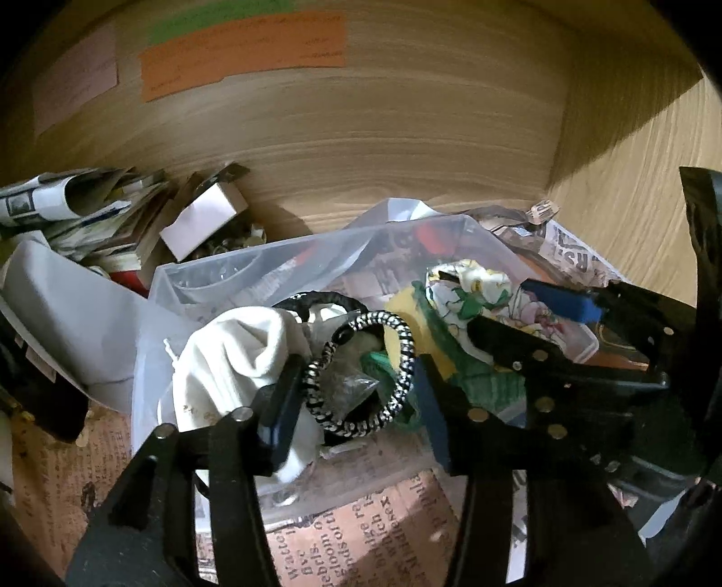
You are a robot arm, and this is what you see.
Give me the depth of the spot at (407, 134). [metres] Roughly 0.265 metres.
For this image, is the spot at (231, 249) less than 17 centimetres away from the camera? No.
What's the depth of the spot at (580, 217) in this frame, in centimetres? Roughly 29.5 centimetres.
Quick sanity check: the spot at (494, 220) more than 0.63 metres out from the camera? No.
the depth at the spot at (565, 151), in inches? Roughly 11.3 inches.
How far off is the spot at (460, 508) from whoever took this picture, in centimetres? Roughly 12.5 centimetres.
